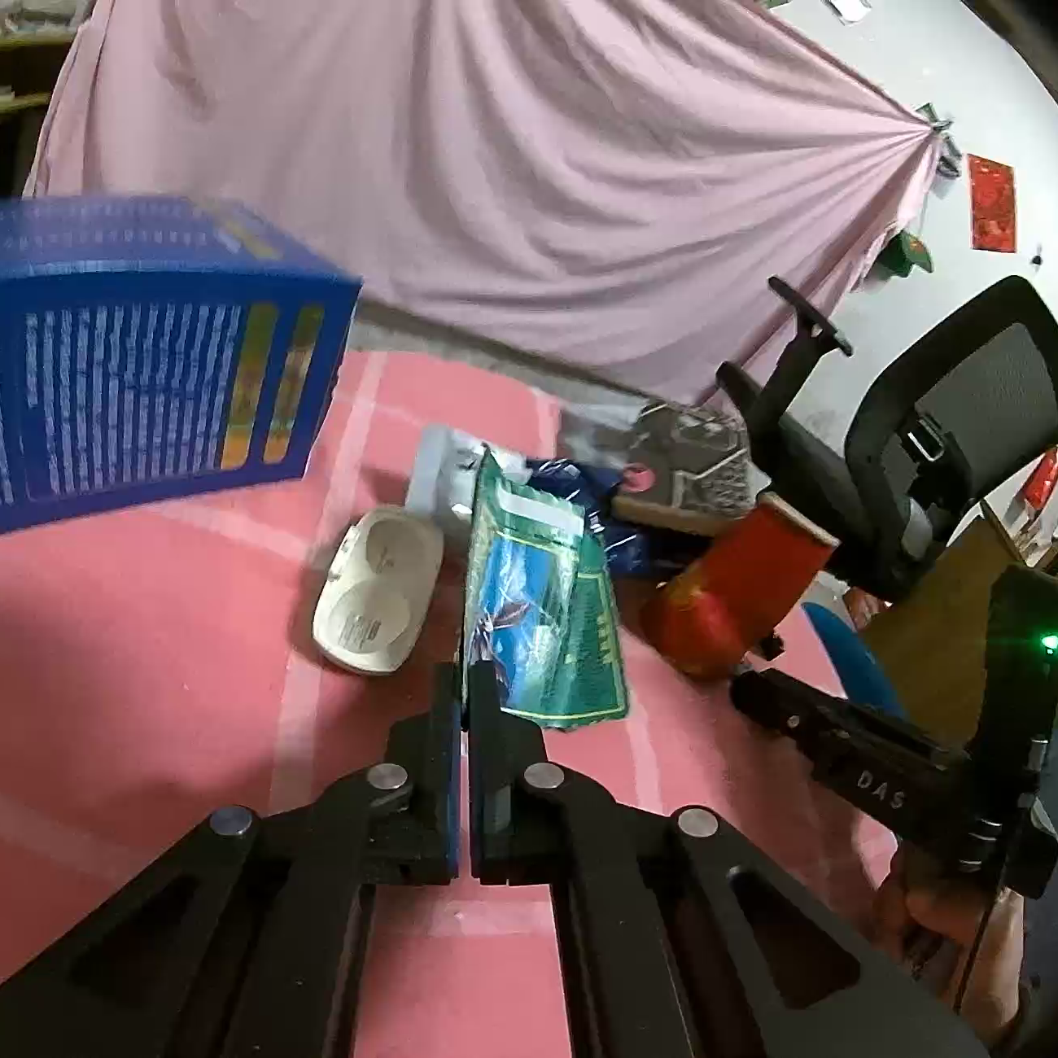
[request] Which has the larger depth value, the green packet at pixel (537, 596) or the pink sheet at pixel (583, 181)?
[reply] the pink sheet
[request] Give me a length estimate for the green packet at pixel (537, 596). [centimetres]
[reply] 7.0 centimetres
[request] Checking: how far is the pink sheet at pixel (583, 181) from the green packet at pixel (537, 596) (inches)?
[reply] 39.6 inches
